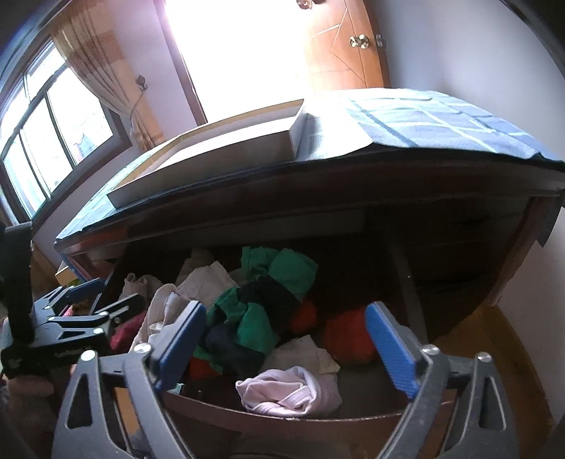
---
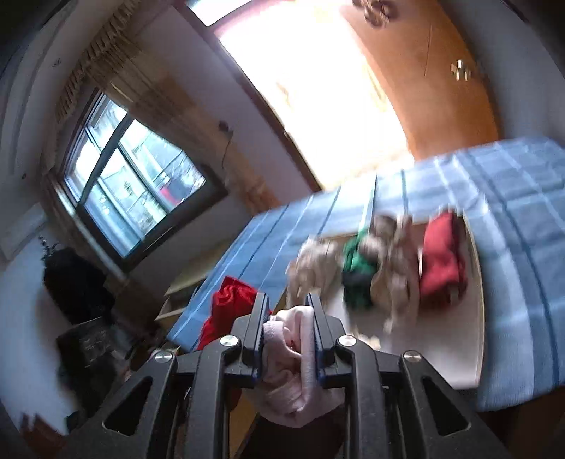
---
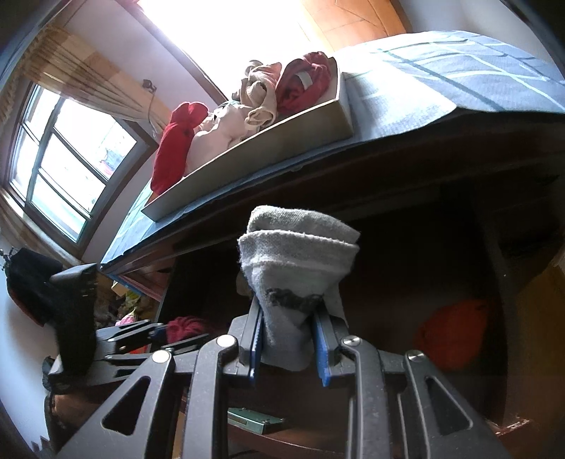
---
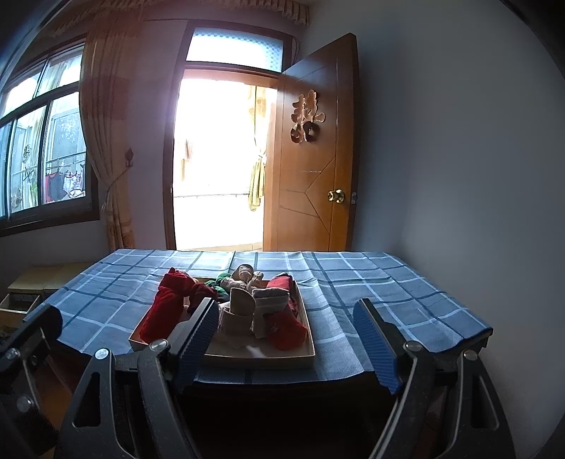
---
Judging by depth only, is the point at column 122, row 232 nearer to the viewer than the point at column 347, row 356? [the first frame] Nope
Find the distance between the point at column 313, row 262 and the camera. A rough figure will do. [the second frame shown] Looks like 35 centimetres.
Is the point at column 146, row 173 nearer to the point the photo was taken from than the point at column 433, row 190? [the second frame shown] Nope
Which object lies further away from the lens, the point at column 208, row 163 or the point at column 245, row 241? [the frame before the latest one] It's the point at column 208, row 163.
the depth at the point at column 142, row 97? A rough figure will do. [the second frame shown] 96 centimetres.
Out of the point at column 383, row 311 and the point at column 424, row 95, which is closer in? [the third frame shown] It's the point at column 424, row 95.
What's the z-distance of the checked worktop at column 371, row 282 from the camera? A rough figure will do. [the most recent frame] The depth is 58 centimetres.
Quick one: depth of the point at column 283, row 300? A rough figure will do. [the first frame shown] That's 19 centimetres.
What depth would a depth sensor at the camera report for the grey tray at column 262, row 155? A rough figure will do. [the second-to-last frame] Estimated at 16 centimetres.
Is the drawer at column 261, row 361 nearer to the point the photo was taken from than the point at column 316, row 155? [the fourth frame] Yep
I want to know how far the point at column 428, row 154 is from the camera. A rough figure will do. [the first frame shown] That's 15 centimetres.
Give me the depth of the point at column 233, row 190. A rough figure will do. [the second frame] That's 136 centimetres.
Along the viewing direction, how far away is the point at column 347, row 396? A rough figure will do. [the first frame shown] Close to 16 centimetres.
